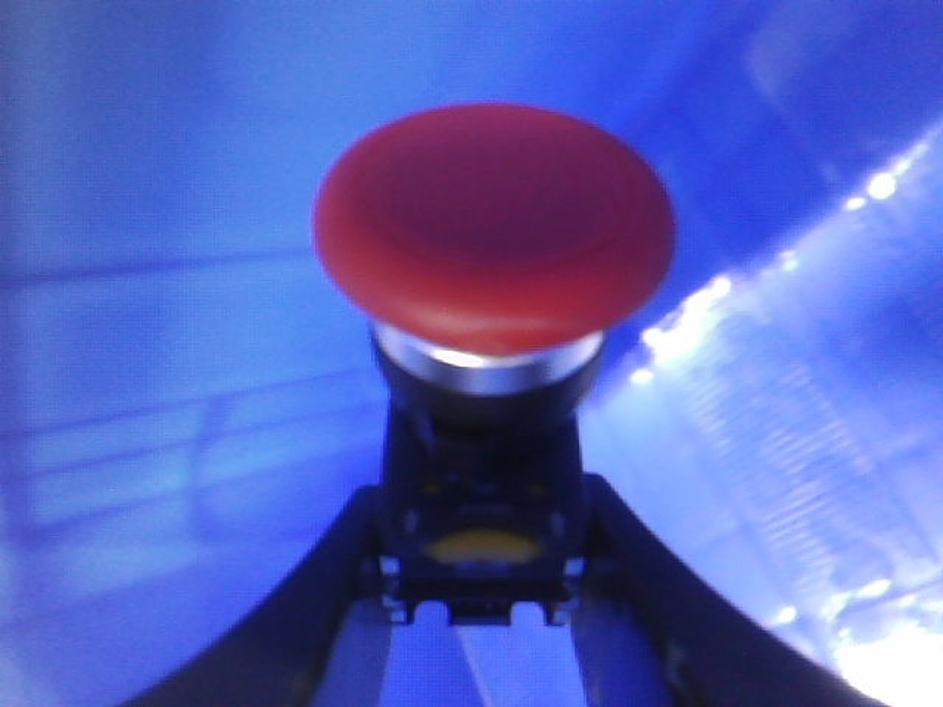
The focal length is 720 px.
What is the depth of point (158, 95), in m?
0.113
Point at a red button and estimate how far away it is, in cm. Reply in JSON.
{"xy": [498, 229], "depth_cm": 7.2}
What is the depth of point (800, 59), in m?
0.138
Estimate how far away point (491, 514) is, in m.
0.090
